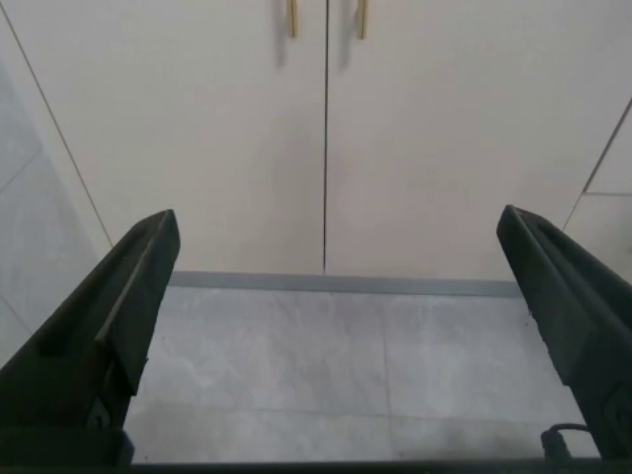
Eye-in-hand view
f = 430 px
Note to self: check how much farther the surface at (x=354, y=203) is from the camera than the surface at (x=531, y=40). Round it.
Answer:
about 18 centimetres
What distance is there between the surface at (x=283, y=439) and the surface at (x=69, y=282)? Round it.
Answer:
about 46 centimetres
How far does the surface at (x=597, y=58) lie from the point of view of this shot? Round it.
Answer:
about 55 centimetres
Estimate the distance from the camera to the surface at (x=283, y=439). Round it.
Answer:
about 72 centimetres
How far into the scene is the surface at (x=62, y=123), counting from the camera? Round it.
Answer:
about 63 centimetres
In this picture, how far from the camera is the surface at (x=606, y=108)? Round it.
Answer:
about 60 centimetres
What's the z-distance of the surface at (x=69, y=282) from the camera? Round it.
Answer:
about 73 centimetres
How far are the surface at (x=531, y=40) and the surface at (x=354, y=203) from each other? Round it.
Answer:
about 34 centimetres
